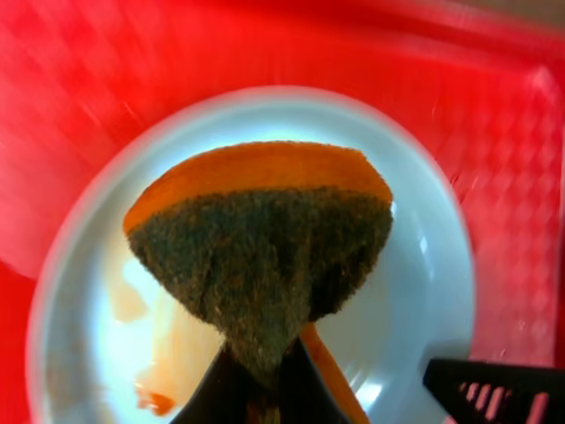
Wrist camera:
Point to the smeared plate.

[424, 295]

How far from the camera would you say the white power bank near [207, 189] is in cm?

not in view

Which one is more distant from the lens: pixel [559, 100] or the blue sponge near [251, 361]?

not visible

